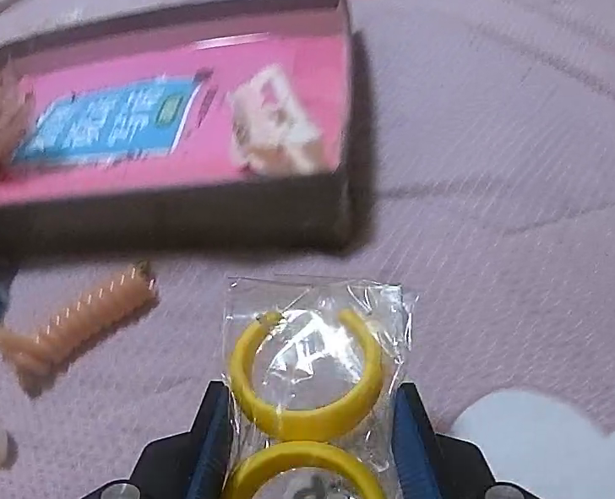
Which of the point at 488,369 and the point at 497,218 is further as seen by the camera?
the point at 497,218

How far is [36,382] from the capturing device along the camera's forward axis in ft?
0.630

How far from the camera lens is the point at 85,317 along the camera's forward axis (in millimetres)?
200

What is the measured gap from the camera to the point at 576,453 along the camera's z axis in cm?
15.0

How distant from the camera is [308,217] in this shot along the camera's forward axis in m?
0.212

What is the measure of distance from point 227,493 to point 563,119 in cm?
26.5

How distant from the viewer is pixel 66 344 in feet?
0.641

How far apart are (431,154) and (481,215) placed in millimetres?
47

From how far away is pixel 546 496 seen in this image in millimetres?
142

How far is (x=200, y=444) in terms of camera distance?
91mm

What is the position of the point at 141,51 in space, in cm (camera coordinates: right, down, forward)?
(-13.4, -16.2, 38.5)

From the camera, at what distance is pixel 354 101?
291 millimetres

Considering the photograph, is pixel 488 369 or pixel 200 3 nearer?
pixel 488 369

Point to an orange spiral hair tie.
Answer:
(80, 327)

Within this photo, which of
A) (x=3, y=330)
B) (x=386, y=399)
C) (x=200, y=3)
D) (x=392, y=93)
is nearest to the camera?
(x=386, y=399)

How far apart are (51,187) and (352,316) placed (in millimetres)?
224

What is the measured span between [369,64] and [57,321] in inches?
9.51

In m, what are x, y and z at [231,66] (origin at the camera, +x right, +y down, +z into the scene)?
(-0.053, -0.129, 0.347)
